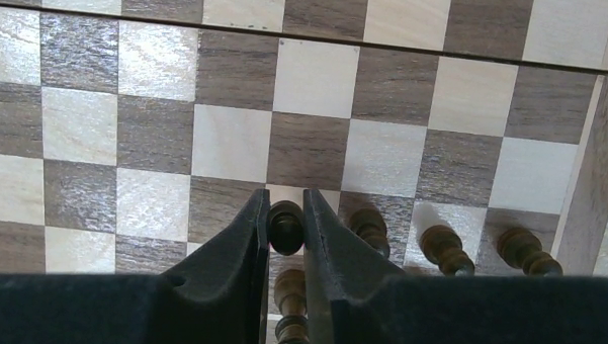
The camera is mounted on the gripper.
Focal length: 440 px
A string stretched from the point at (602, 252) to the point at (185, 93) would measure 0.209 metres.
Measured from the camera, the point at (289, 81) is 0.168 metres away.
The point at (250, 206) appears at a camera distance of 0.122 metres.
